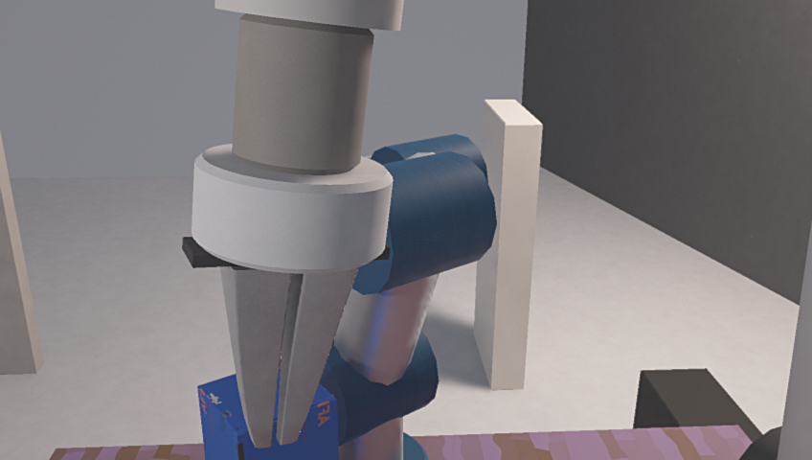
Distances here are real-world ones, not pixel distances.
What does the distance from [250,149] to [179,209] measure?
4.232 metres

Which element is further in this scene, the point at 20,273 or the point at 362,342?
the point at 20,273

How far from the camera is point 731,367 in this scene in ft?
8.779

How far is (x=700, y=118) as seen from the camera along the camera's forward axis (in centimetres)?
362.1

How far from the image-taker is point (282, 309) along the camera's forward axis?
31.1 cm

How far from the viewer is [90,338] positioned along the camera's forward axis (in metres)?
2.850

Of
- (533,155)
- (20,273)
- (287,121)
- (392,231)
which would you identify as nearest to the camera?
(287,121)

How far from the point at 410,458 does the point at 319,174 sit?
1.717 ft

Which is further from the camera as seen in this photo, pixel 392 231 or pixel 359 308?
pixel 359 308

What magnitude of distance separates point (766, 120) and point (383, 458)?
307.0cm

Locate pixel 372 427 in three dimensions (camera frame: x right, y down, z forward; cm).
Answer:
(-3.1, 18.2, 67.6)

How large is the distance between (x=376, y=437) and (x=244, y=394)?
0.391 meters

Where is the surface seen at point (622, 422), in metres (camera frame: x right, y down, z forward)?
(0.697, 0.617, 2.356)

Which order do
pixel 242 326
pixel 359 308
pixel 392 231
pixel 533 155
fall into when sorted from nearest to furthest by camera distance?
pixel 242 326, pixel 392 231, pixel 359 308, pixel 533 155

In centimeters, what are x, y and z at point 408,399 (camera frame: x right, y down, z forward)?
(0.2, 15.8, 68.4)

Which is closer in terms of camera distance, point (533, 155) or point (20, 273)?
point (533, 155)

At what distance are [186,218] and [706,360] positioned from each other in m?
2.818

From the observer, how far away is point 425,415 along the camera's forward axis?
238.5 cm

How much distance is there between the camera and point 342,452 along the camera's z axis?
2.299ft

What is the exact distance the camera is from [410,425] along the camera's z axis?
233.0cm

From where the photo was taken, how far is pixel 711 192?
3598mm

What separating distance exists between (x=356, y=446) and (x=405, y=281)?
0.692 feet

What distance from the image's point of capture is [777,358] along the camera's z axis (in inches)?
107.70
